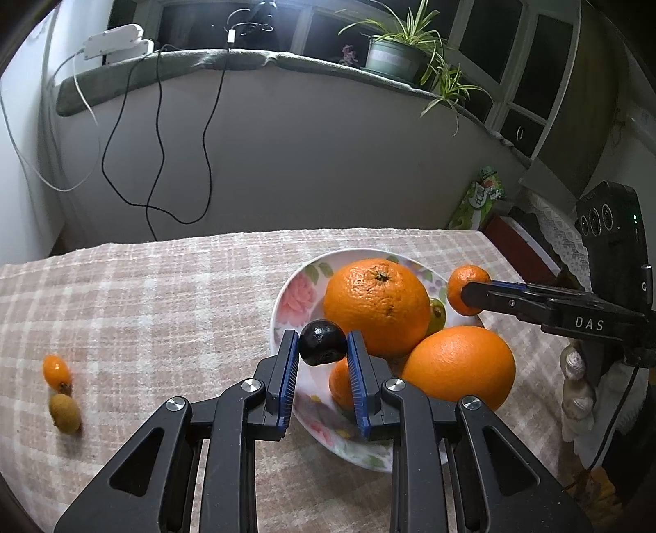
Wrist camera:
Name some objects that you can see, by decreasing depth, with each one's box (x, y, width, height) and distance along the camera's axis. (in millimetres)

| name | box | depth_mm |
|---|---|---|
| potted spider plant | [421, 55, 71, 80] | 344 |
| green fruit | [426, 298, 20, 39] | 179 |
| floral plate | [270, 248, 208, 225] | 172 |
| large orange fruit | [323, 259, 108, 99] | 143 |
| large orange fruit | [328, 357, 26, 54] | 129 |
| large orange fruit | [401, 326, 114, 84] | 114 |

